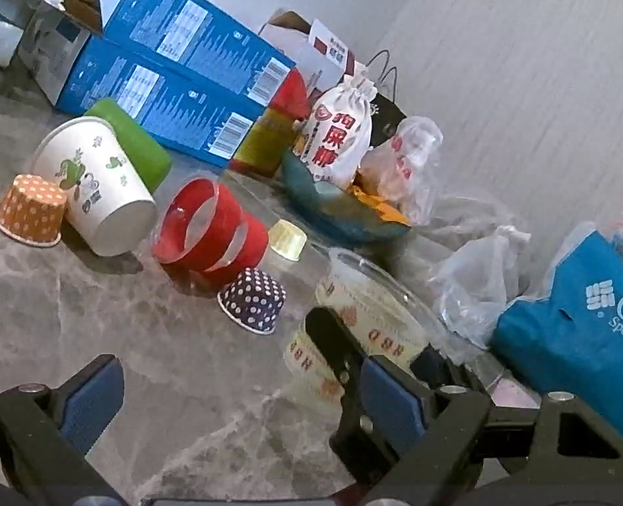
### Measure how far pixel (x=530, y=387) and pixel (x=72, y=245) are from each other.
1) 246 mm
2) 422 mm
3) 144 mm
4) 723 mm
4

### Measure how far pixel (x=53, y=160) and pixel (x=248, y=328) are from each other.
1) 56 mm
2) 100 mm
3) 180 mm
3

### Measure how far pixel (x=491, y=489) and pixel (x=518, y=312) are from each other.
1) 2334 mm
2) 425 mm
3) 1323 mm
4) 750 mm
4

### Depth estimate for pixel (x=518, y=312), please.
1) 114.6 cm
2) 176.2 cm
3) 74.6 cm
3

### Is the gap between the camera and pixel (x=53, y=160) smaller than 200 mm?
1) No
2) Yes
1

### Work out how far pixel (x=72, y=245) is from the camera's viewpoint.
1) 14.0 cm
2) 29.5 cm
2

